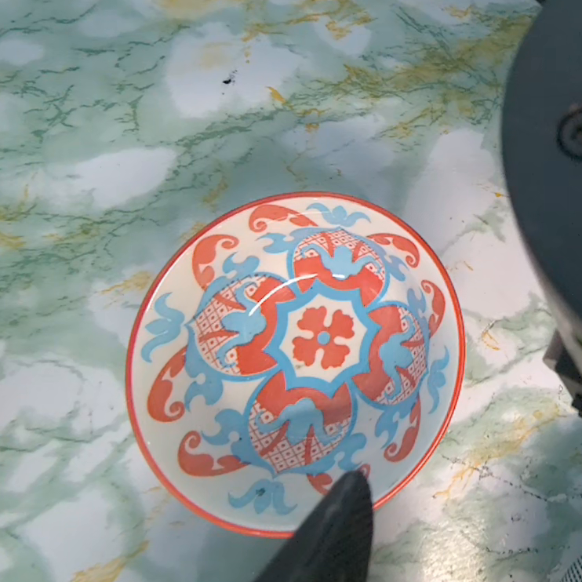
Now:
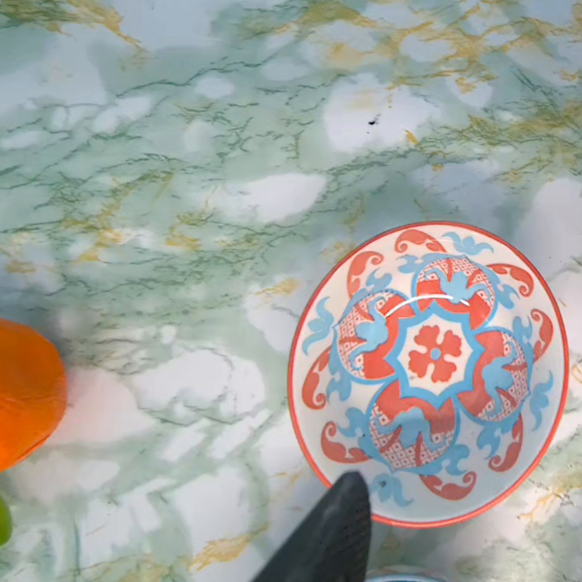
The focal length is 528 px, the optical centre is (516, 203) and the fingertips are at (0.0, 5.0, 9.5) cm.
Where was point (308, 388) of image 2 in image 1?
[156, 399]
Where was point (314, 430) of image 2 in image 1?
[167, 445]
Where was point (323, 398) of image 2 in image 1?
[180, 406]
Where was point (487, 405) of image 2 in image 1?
[386, 386]
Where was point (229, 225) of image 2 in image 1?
[58, 216]
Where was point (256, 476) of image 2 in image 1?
[126, 494]
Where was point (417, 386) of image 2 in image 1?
[306, 375]
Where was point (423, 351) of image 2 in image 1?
[309, 336]
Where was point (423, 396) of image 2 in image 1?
[313, 385]
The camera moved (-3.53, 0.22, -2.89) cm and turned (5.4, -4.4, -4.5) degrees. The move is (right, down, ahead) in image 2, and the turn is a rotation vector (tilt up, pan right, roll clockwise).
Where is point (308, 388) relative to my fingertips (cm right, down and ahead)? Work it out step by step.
In image 1: (156, 399)
Lens distortion: small
Without the rotation = (156, 399) rotated by (-5.4, 4.4, 4.5) degrees = (185, 419)
Parallax in x = 185 - 308 = -123 px
Pixels from centre = 185 - 516 = -331 px
Depth = (focal length * move right - pixels from centre * move ahead) / parallax = (528 * (-3.53) - (-331) * (-2.89)) / (-123) = (-1863.84 - 956.59) / (-123) = -2820.43 / (-123) = 22.9 cm
Right of the camera: about -9.1 cm
Down from the camera: about 7.6 cm
From the fingertips = (right, down, depth) - fingertips = (-9.1, 7.6, 22.9) - (0.0, 5.0, 9.5) = (-9.1, 2.6, 13.4) cm
Is that point where the fingertips would close? no
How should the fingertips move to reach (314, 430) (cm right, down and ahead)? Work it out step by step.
In image 1: (167, 445)
Lens distortion: small
Without the rotation = (167, 445) rotated by (-5.4, 4.4, 4.5) degrees = (189, 467)
Parallax in x = 189 - 314 = -125 px
Pixels from centre = 189 - 516 = -327 px
Depth = (focal length * move right - pixels from centre * move ahead) / parallax = (528 * (-3.53) - (-327) * (-2.89)) / (-125) = (-1863.84 - 945.03) / (-125) = -2808.87 / (-125) = 22.5 cm
Right of the camera: about -8.7 cm
Down from the camera: about 9.1 cm
From the fingertips = (right, down, depth) - fingertips = (-8.7, 9.1, 22.5) - (0.0, 5.0, 9.5) = (-8.7, 4.1, 13.0) cm
Is that point where the fingertips would close? no
